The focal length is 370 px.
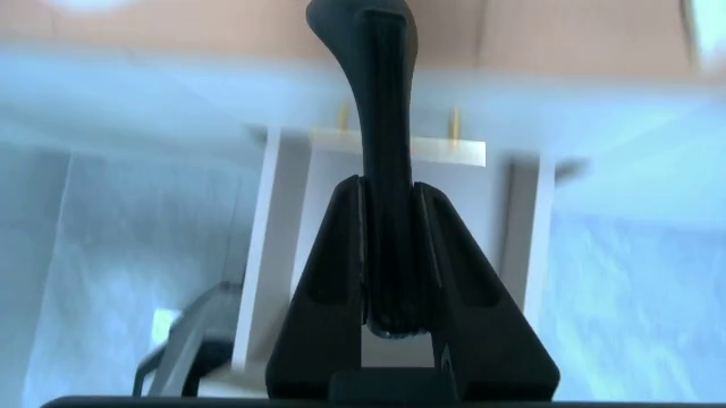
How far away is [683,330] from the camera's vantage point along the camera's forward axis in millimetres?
847

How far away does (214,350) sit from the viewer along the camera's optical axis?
774 millimetres

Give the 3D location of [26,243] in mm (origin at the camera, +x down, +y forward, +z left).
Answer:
(115, 1035, 943)

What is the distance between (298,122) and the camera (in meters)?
0.413

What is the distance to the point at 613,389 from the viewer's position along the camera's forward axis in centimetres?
86.6

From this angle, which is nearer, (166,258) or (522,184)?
(522,184)

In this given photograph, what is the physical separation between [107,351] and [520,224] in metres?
1.210

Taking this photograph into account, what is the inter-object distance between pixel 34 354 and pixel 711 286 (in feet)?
6.046

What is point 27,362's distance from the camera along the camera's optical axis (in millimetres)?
1092

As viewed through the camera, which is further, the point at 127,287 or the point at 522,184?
the point at 127,287

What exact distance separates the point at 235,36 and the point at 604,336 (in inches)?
39.96

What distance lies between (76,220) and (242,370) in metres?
0.988

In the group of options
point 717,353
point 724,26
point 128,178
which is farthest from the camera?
point 128,178

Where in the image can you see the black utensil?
[380,135]

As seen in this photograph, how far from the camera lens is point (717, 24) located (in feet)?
0.583

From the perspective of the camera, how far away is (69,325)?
1109mm

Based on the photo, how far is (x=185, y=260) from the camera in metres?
1.070

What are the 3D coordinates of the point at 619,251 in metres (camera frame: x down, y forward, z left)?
(0.116, 0.870, -0.615)
